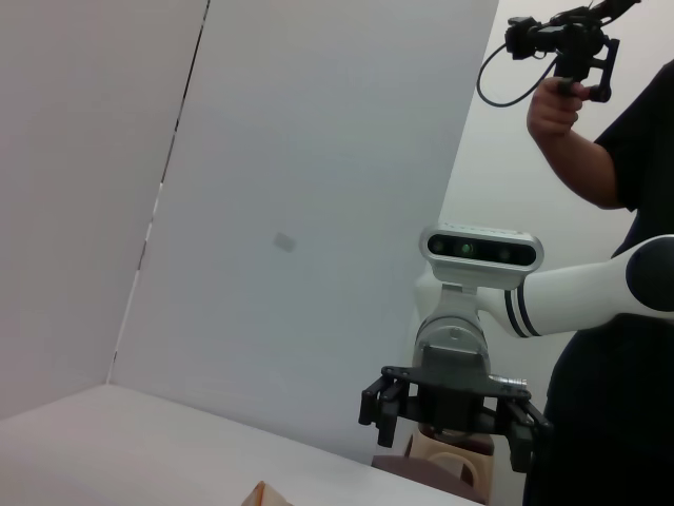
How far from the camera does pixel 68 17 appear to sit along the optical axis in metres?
0.653

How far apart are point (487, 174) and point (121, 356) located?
4.848 ft

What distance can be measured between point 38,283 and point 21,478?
215mm

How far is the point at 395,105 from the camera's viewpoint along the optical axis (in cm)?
92.0

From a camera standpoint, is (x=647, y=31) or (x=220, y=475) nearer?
(x=220, y=475)

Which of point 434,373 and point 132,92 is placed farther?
point 132,92

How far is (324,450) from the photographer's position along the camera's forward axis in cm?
89.4

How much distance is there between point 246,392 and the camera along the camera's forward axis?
925 mm

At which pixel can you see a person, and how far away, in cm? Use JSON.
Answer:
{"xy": [606, 158], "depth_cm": 96.7}

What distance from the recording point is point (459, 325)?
53.4 centimetres

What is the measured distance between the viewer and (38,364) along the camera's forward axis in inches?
29.76

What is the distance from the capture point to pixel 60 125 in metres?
0.682

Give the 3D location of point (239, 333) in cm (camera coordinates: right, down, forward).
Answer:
(-13.1, 11.3, 93.0)

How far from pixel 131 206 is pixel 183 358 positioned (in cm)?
23.3

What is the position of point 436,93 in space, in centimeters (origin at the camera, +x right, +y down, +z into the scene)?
(15.1, -23.1, 91.5)

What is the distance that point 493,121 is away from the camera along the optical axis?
211.2cm

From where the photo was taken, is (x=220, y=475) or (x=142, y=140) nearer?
(x=220, y=475)

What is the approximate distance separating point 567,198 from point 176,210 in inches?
58.93
